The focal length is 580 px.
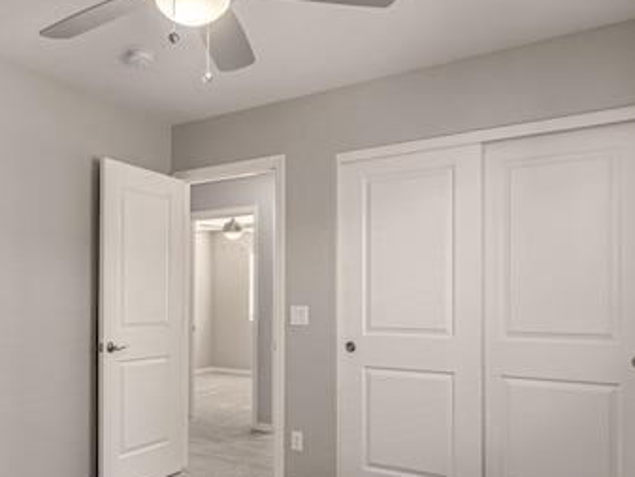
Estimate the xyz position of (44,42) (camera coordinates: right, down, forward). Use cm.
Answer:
(-135, -96, 277)

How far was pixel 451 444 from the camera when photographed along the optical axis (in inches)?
127

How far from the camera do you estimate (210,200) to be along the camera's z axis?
5.67 m

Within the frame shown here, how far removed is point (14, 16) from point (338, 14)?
56.7 inches

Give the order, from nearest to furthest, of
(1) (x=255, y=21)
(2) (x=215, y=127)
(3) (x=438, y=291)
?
1. (1) (x=255, y=21)
2. (3) (x=438, y=291)
3. (2) (x=215, y=127)

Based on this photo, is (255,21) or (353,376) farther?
(353,376)

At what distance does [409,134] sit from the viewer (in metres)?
3.45

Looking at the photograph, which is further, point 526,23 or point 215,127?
point 215,127

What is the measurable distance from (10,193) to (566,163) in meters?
2.79

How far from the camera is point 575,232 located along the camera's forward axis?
10.1 feet

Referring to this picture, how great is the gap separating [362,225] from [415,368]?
87 cm

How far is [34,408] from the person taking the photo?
2.89 m

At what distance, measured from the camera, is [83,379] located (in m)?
3.22

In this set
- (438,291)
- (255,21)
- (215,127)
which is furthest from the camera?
(215,127)

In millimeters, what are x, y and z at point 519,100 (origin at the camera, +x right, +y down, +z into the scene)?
(960, -662, 3232)

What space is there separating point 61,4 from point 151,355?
209cm

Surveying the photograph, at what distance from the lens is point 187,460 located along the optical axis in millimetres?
3906

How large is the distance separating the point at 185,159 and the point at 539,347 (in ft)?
8.21

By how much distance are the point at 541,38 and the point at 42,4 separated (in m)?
2.34

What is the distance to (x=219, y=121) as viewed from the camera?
13.1ft

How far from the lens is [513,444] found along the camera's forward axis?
10.2 feet

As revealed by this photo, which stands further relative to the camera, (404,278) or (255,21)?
(404,278)

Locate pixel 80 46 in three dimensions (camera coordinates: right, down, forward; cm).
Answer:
(-119, -96, 284)
